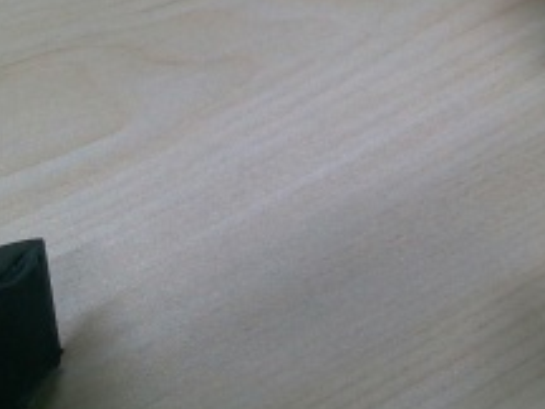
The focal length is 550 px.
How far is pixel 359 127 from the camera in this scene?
11.9cm

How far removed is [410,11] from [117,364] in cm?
10.5

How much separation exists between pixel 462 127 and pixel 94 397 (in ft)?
0.298

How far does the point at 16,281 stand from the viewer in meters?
0.073

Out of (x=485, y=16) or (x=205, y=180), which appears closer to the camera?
(x=205, y=180)

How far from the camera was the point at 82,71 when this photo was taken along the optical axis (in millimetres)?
127

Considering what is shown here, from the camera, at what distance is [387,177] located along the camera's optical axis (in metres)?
0.113

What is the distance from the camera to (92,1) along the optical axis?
0.138 metres

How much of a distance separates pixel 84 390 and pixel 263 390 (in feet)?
0.101

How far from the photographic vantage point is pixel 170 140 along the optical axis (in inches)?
4.63

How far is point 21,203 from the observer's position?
0.110m

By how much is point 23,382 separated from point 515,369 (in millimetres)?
79

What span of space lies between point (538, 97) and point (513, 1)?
0.030 metres

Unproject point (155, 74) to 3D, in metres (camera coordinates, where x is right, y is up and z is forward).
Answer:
(-0.027, 0.029, 0.126)

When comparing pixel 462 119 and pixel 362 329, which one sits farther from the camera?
pixel 462 119

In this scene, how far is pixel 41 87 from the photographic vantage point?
0.125m

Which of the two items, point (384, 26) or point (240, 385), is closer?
point (240, 385)

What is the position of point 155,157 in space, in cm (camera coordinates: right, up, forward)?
(-2.5, 1.0, 11.5)

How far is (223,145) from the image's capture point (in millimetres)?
117

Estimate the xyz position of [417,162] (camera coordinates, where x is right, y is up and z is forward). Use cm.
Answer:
(3.0, 0.9, 11.4)

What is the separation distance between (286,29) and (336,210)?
5.0cm
